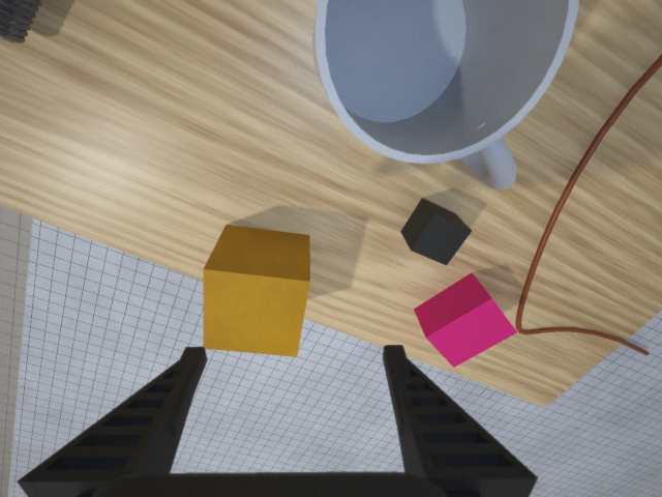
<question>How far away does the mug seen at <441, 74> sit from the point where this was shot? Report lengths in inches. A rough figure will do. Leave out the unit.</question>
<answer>7</answer>
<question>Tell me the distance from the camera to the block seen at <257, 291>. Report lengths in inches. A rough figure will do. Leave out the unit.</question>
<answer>7</answer>
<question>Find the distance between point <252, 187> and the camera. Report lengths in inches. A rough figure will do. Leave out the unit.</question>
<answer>8</answer>
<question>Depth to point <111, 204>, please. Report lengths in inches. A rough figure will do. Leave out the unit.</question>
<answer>8</answer>
